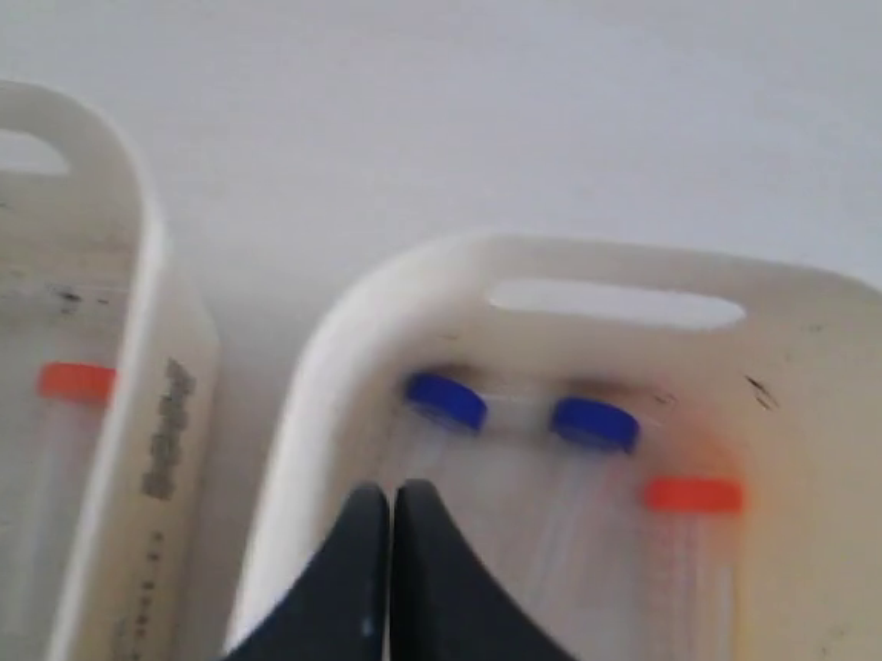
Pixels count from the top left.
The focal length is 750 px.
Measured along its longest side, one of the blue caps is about four centimetres.
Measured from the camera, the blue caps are thirty centimetres away.
